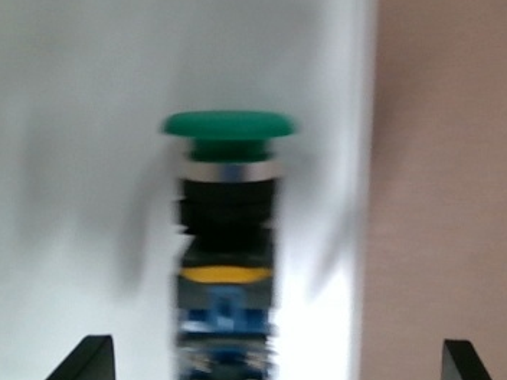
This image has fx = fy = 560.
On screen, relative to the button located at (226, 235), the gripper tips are lower.
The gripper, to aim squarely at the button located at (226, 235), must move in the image up.
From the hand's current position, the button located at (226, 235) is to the left.
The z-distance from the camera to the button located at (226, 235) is 159 millimeters.
